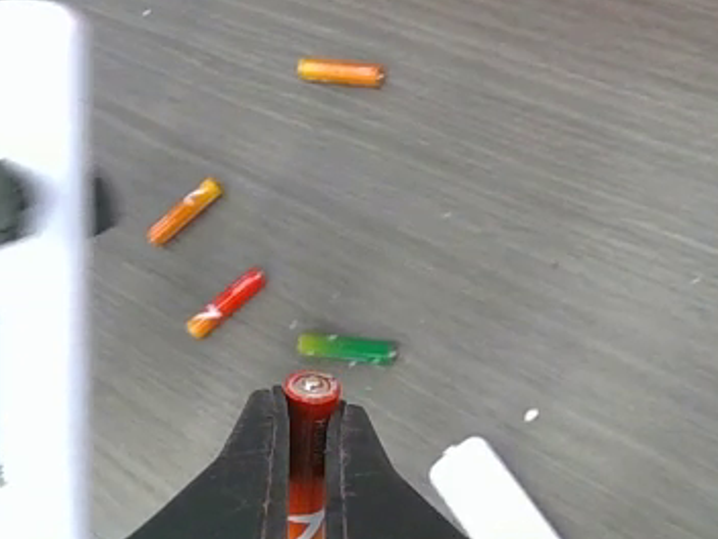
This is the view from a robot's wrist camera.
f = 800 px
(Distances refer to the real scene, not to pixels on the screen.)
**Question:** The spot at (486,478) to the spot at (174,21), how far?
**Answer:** 29.4 centimetres

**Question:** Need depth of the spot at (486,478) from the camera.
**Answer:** 31.8 centimetres

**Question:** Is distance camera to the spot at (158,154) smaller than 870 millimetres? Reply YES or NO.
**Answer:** YES

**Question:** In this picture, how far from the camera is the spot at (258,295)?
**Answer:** 37.6 centimetres

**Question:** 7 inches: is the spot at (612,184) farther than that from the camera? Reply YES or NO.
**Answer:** YES

